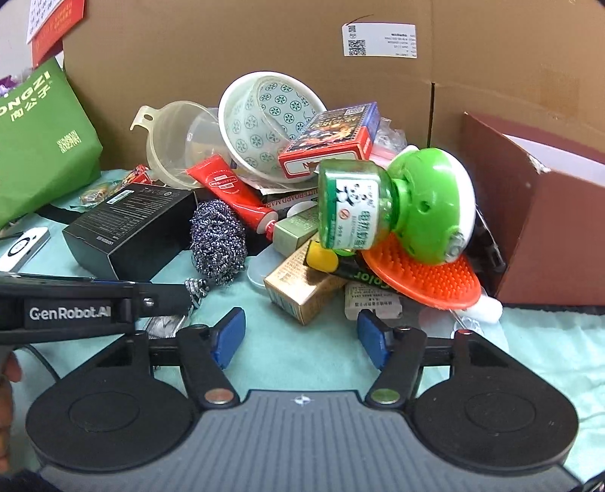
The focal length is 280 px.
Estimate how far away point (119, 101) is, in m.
0.37
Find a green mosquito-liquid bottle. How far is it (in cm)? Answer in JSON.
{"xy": [393, 206], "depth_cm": 13.0}
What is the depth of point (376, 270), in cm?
14.0
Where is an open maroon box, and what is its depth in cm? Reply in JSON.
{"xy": [545, 215], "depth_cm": 12.6}
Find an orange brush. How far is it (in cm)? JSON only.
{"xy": [427, 274], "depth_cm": 14.5}
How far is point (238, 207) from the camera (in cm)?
22.0
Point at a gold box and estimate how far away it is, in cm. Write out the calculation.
Position in the image: (302, 284)
Edge pixels: (282, 262), (322, 306)
Apparent size = √((322 − 282)² + (306 − 262)²) = 59 px
Actual size ≈ 3.8 cm
Distance from the camera = focal length × actual size ÷ apparent size = 280 × 3.8 ÷ 59 = 18.0 cm
